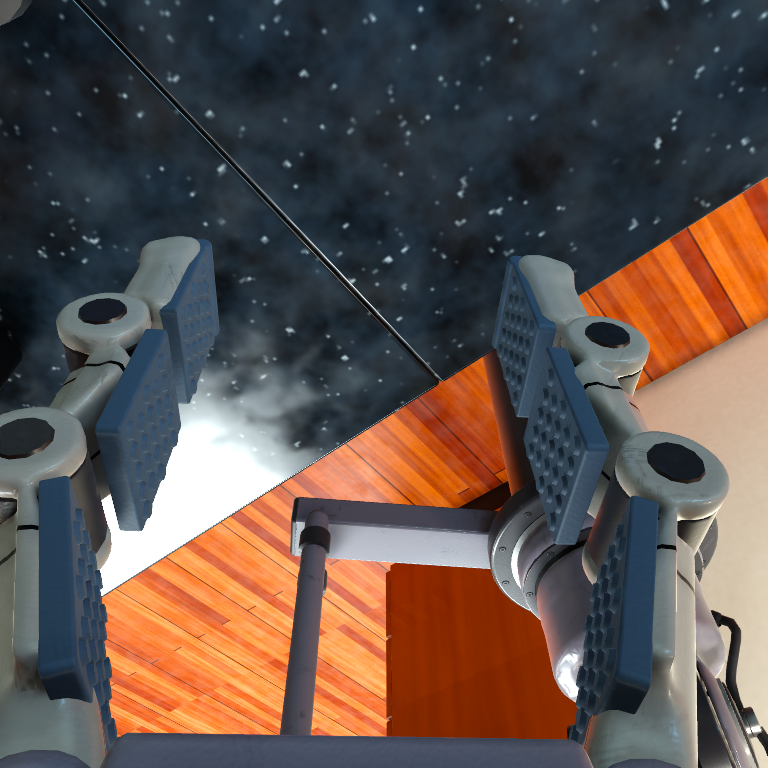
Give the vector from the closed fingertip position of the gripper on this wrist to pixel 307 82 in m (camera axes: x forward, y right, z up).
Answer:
(0.185, -0.031, 0.130)

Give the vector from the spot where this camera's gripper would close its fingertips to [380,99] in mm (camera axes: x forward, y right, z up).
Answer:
(190, 4, 124)

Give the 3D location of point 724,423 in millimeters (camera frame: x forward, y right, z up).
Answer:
(1342, 658, -76)

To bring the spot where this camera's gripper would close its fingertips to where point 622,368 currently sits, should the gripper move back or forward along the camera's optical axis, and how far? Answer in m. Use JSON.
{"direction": "back", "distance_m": 0.023}

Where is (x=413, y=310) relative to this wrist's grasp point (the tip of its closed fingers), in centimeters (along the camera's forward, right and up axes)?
(25.8, 2.2, 3.2)

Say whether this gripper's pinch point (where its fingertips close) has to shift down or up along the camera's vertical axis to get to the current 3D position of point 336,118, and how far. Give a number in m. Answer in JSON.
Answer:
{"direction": "up", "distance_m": 0.117}

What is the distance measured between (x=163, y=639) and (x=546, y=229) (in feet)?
6.854

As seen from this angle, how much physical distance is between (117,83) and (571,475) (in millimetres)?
309

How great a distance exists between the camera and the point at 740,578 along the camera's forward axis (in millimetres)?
1126

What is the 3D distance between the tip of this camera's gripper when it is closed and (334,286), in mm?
253

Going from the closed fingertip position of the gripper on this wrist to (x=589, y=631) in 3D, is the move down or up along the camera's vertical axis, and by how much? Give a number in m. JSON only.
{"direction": "down", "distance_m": 0.044}

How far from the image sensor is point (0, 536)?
3.48 inches

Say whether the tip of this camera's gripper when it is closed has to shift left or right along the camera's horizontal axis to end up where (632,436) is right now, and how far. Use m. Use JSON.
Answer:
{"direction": "right", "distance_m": 0.041}

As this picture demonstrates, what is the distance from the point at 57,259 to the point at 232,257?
3.76 inches

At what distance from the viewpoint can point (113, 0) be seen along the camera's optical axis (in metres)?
0.304

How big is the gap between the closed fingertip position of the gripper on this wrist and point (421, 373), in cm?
28.5

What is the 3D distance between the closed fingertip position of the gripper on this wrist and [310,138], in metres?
0.230

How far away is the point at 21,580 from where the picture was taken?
0.249 ft

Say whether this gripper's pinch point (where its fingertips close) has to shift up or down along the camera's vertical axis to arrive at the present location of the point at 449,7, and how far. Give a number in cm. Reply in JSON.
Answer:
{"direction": "up", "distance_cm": 15.6}

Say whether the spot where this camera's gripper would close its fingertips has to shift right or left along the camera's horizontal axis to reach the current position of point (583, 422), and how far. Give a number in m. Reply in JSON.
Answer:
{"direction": "right", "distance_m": 0.035}
